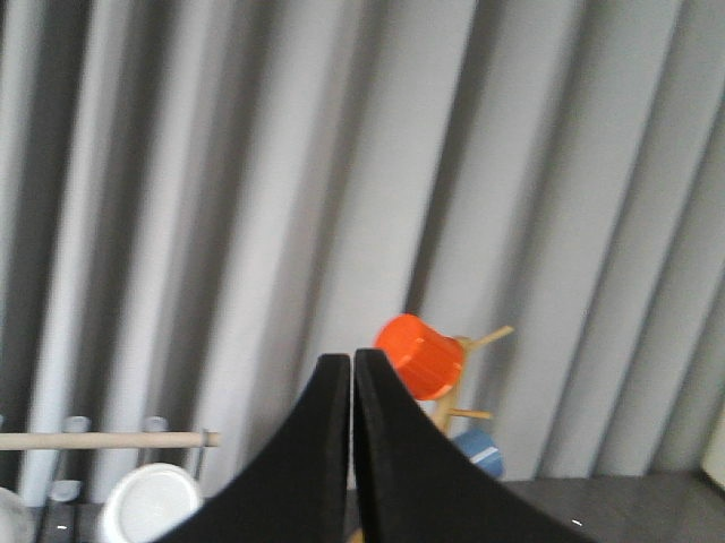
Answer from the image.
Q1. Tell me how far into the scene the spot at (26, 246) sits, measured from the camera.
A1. About 22.1 inches from the camera.

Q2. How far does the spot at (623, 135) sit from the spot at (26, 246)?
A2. About 28.6 inches apart.

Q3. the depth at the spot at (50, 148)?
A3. It's 21.8 inches away.

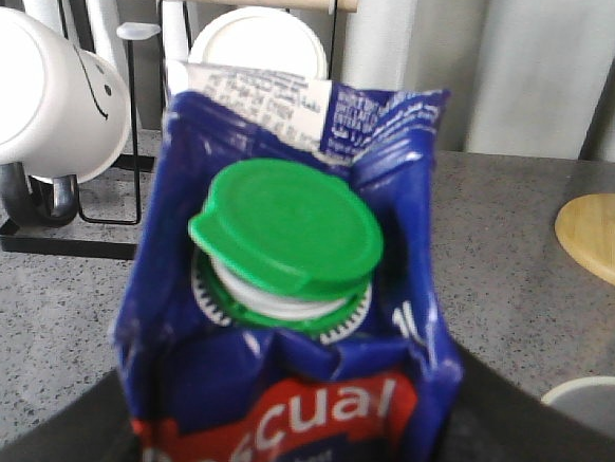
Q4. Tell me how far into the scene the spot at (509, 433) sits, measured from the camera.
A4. About 2.7 inches from the camera.

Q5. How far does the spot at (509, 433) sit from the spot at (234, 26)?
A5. About 10.0 inches apart.

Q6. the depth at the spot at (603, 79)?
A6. It's 18.1 inches away.

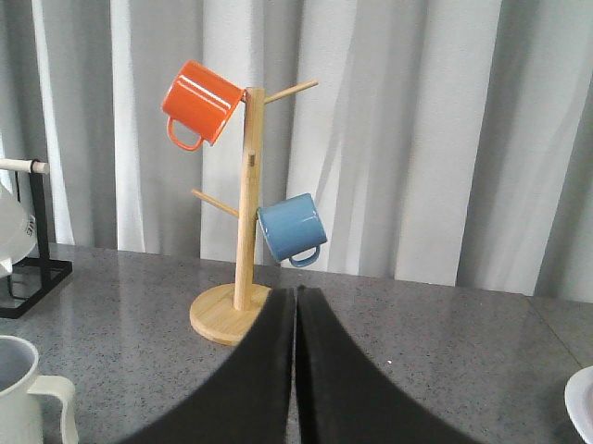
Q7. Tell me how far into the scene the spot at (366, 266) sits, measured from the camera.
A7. About 29.1 inches from the camera.

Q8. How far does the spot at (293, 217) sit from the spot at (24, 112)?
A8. About 18.6 inches apart.

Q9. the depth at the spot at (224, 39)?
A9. It's 24.2 inches away.

